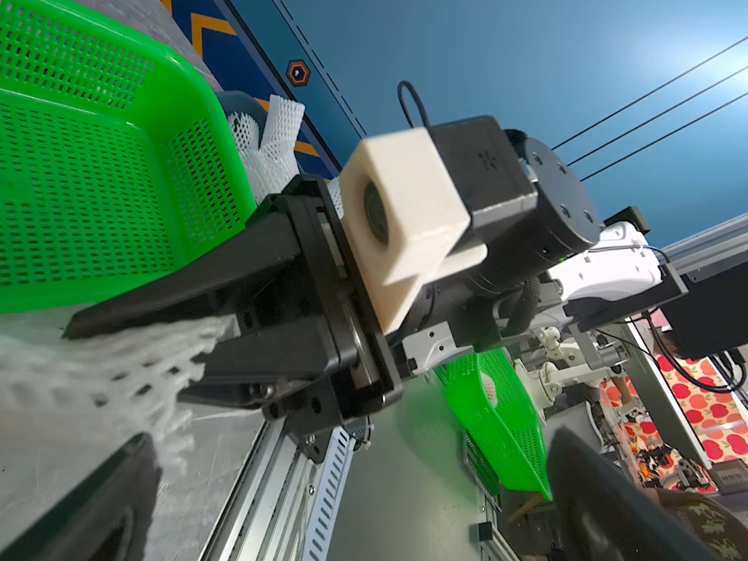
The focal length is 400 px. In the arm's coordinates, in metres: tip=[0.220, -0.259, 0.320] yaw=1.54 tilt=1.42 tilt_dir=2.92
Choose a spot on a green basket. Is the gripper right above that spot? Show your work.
Green basket: pixel (20, 168)
Spot straight below the gripper: left of the picture
Gap right in the picture ≈ -0.109 m (measured parallel to the ground, though from here the point appears right of the landing spot)
Gap up in the picture ≈ 0.263 m
Picture right, in the arm's axes = (cos(yaw), sin(yaw)) = (cos(1.54), sin(1.54)) = (0.031, 1.000)
Picture up, in the arm's axes = (-sin(yaw), cos(yaw)) = (-1.000, 0.031)
Move = gap right × picture right + gap up × picture up = -0.109 × (0.031, 1.000) + 0.263 × (-1.000, 0.031) = (-0.266, -0.101) m
Goal = tip + move = (0.220, -0.259) + (-0.266, -0.101) = (-0.046, -0.360) m
Distance to move = √((-0.266)² + (-0.101)²) = 0.285 m
Lined up (within 0.02 m)? 0.285 ≥ 0.02, so no
